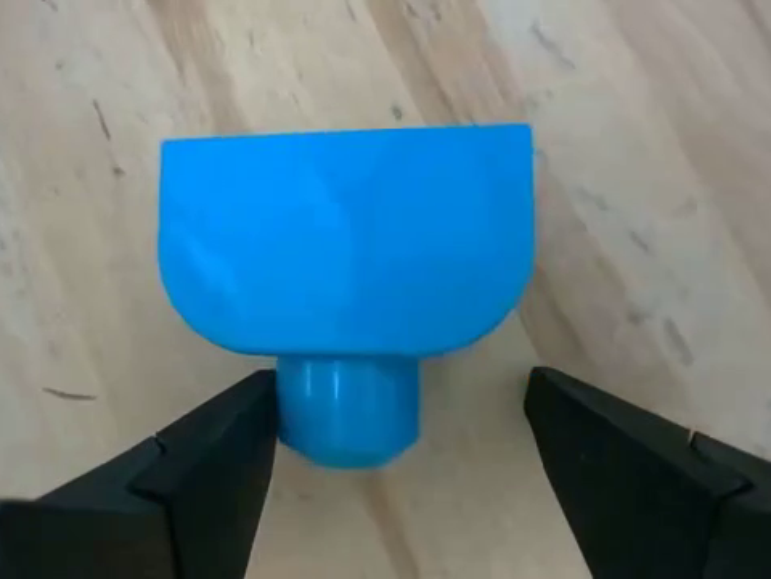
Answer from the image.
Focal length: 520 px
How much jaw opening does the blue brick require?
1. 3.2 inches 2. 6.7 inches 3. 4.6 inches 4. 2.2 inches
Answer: 4.
